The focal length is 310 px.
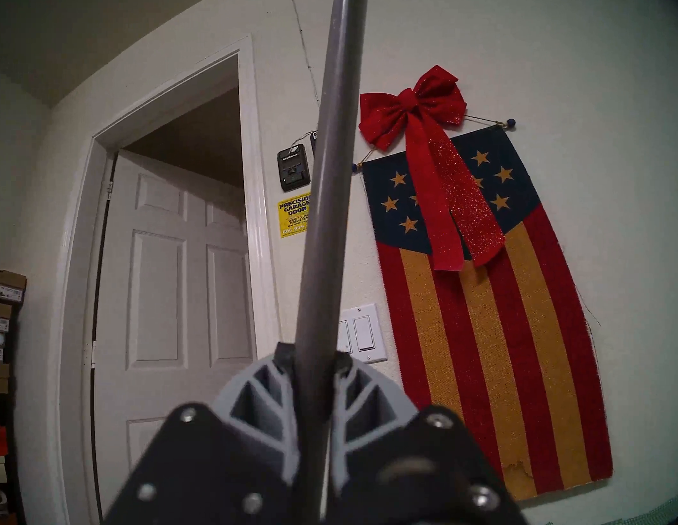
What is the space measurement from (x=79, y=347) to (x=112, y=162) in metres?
0.174

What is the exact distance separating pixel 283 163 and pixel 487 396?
0.669ft

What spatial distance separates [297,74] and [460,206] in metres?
0.186

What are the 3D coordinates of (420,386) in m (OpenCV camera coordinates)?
(0.045, 0.067, 0.165)

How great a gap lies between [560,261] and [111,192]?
0.337 metres

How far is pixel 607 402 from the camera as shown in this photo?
0.139m

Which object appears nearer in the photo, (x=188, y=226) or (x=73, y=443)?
(x=73, y=443)

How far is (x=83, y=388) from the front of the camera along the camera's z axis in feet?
0.568

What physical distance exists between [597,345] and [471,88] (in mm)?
189

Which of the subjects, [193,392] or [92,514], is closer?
[92,514]

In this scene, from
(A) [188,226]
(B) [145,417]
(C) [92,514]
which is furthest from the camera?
(A) [188,226]

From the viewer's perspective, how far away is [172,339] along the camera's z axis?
0.237 m

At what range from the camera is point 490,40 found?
23.1 cm

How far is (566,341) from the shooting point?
0.150 meters

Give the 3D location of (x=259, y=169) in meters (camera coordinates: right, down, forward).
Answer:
(-0.061, -0.074, 0.239)

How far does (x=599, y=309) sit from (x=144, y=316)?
1.001 ft

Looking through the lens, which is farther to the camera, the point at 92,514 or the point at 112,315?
the point at 112,315

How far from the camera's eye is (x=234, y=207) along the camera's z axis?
348 mm

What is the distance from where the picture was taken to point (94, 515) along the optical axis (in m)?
0.142

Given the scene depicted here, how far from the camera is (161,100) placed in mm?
279

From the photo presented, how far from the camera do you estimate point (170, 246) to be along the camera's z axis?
0.888 ft

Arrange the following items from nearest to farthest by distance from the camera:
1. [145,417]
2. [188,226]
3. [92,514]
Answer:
[92,514] → [145,417] → [188,226]

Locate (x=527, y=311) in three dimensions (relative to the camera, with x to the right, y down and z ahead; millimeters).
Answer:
(100, 26, 161)
